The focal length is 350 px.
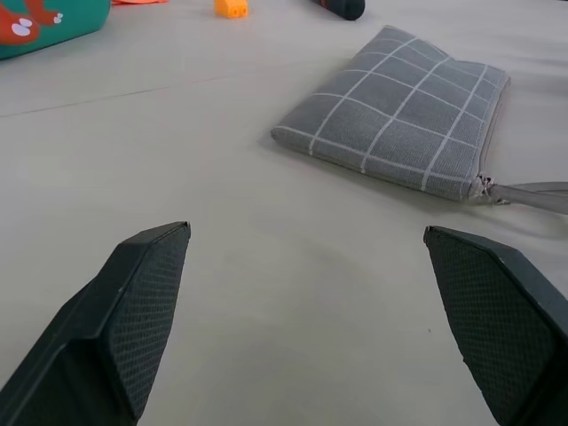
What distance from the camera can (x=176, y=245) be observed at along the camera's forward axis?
0.293 feet

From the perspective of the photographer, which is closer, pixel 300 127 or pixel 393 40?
pixel 300 127

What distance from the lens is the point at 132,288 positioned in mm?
64

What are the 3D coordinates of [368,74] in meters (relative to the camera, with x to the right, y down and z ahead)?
(0.060, -0.098, 0.243)

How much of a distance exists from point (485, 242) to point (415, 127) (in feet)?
0.49

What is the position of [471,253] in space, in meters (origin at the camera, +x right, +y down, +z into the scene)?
(0.043, 0.009, 0.078)

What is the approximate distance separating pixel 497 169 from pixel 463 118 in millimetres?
41

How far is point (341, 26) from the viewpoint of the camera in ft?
1.40

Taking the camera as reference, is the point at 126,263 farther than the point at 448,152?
No

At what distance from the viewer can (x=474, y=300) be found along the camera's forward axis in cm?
7.6

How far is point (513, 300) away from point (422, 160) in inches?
5.39

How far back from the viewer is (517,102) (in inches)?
10.89

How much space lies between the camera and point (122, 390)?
0.201 feet

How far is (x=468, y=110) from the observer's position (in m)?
0.23

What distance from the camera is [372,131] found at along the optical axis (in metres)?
0.20

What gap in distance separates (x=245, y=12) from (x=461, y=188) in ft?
1.25

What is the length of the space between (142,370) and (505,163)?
8.81 inches

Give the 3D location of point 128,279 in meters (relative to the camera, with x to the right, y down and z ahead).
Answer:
(-0.029, 0.012, 0.064)

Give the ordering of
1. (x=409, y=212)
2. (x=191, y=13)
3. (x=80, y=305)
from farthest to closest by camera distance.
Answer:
1. (x=191, y=13)
2. (x=409, y=212)
3. (x=80, y=305)

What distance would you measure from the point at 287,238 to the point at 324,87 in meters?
0.13

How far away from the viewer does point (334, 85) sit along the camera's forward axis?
238 mm

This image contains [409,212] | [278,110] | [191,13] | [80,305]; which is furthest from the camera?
[191,13]

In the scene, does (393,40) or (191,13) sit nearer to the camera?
(393,40)
